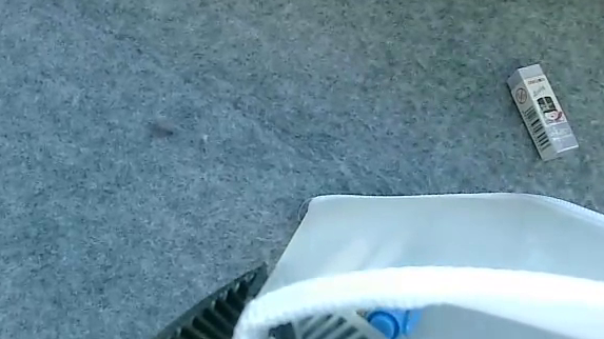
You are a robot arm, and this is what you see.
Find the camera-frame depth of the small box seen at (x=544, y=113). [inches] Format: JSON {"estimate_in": 11.3}
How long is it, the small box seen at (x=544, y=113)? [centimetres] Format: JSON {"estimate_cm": 5.9}
